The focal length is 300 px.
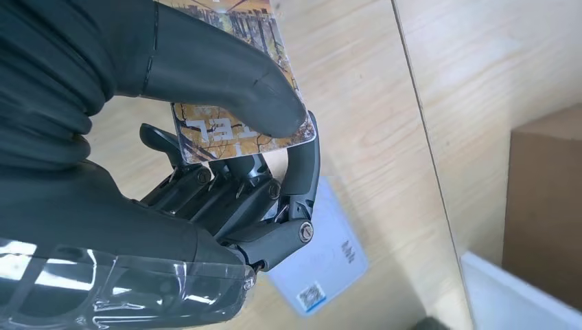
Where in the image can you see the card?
[227, 131]

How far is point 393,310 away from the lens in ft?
1.116

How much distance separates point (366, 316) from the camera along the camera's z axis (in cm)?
32.9

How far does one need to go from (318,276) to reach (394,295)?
0.429 feet

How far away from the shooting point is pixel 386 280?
1.064ft

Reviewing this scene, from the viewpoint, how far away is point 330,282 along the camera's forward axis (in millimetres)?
264

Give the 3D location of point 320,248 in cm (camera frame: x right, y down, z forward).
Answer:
(2.6, 6.7, 25.2)

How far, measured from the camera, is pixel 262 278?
0.883ft

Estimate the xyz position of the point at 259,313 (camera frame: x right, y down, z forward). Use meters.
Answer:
(-0.029, 0.137, 0.280)

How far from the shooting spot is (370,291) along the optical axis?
321 mm

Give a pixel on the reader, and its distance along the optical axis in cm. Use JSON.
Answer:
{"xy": [330, 261], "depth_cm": 25.8}

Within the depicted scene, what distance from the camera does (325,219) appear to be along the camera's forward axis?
0.809ft

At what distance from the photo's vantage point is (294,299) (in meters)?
0.254
